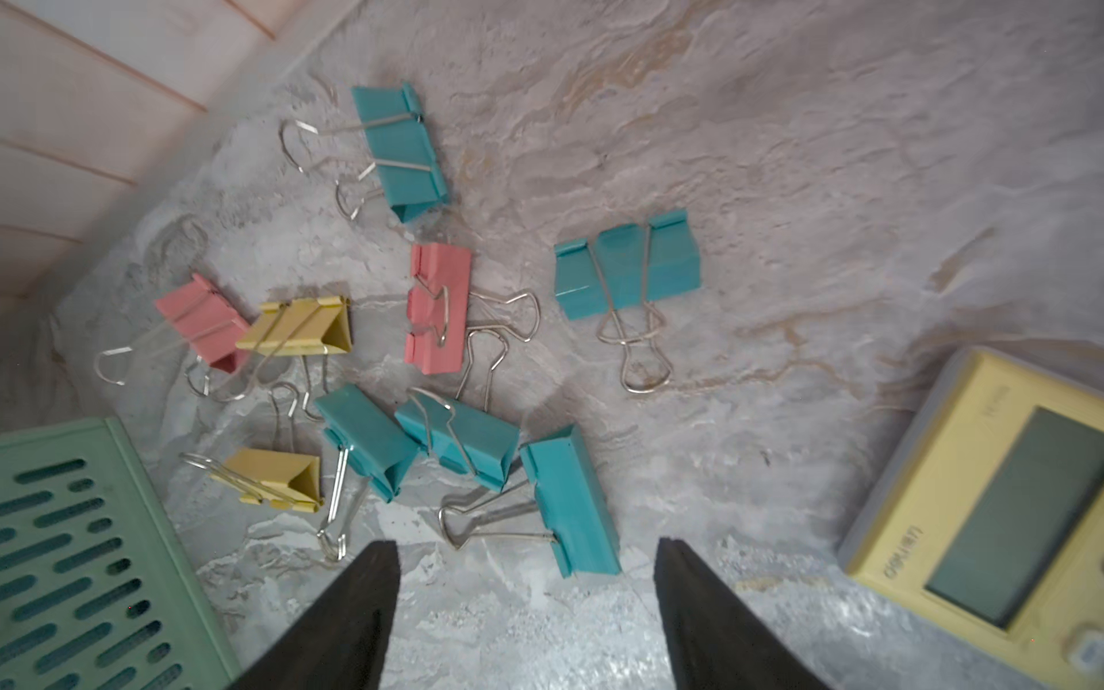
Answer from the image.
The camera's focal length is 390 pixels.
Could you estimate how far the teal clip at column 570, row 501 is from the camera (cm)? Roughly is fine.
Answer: It's 15 centimeters away.
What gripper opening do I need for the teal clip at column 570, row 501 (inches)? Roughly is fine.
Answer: My estimate is 1 inch.
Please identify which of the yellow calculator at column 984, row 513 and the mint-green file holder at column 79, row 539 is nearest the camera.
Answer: That would be the yellow calculator.
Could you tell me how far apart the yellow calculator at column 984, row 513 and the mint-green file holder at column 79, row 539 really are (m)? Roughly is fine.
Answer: Around 0.39 meters, point to point.
